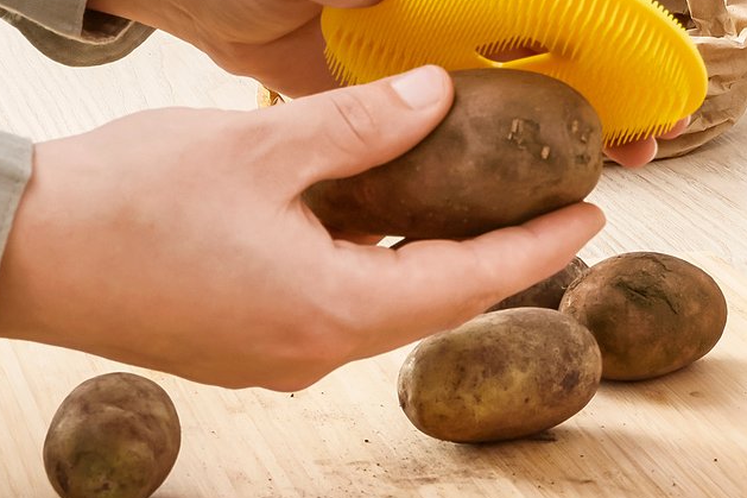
Tell me which of the brown paper bag seen at column 684, row 0 and the potato seen at column 476, row 163 sits nearer to the lens.
Answer:
the potato
length the potato seen at column 476, row 163 please
Answer:
8.6 cm
What distance separates the yellow silicone brush seen at column 526, row 32 from the camera?
Answer:
93.2 cm
How far is the potato seen at column 476, row 163 to the brown paper bag seen at column 684, row 0?
Answer:
46.1 cm
